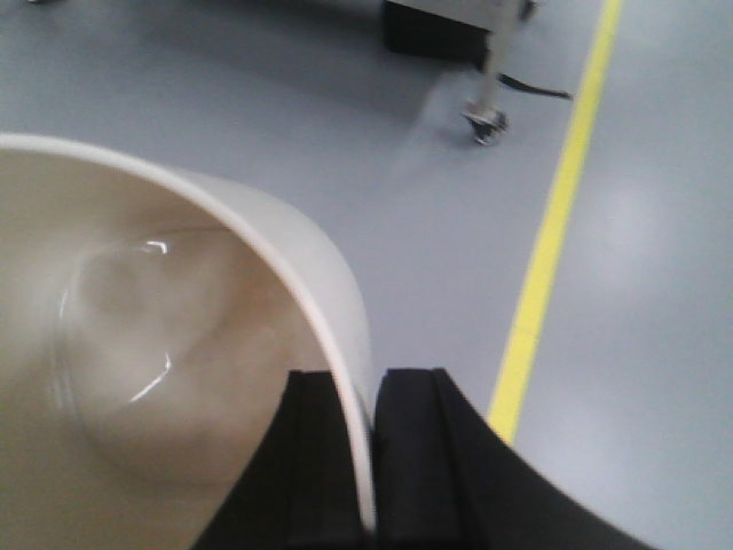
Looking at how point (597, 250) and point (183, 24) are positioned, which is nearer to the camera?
point (597, 250)

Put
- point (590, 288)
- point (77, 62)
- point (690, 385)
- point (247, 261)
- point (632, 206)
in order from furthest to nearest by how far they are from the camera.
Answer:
point (77, 62), point (632, 206), point (590, 288), point (690, 385), point (247, 261)

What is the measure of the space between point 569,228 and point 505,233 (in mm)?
166

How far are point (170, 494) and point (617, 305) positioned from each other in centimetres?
124.8

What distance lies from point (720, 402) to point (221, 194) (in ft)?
4.247

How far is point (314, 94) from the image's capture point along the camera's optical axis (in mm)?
1674

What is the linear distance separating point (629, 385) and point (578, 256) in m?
0.332

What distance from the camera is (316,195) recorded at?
1.421 meters

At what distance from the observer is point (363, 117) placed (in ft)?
5.334

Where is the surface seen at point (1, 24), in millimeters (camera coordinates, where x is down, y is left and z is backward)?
(-734, 1151, -1802)

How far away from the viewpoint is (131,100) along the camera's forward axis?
160.6 cm

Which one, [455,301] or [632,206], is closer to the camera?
[455,301]

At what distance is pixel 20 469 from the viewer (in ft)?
0.590

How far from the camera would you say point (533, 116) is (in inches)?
65.92

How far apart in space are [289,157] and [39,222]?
1.369 m

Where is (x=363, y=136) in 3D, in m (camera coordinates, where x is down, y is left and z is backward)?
(-0.332, 0.006, -1.572)

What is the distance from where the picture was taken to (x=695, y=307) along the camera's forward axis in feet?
4.206

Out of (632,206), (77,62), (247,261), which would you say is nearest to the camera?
(247,261)

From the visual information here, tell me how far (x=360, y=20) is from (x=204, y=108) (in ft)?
2.225

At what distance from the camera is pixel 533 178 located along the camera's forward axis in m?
1.511

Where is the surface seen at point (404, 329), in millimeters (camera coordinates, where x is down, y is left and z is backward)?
(155, -82, -1194)

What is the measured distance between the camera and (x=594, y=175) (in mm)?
1532

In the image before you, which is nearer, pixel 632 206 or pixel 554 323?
pixel 554 323
